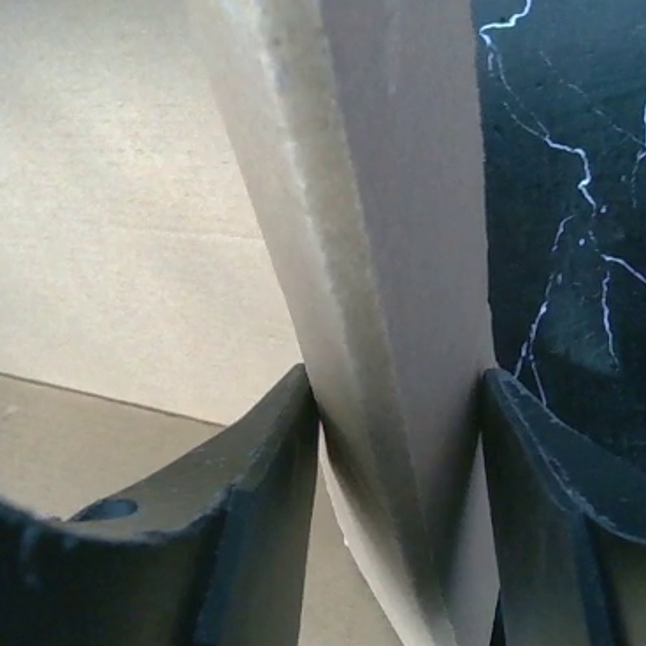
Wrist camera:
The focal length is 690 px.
the made-up cardboard box seen at column 69, row 304 L/R	Left
viewer distance to the made-up cardboard box seen at column 69, row 304	21.8 cm
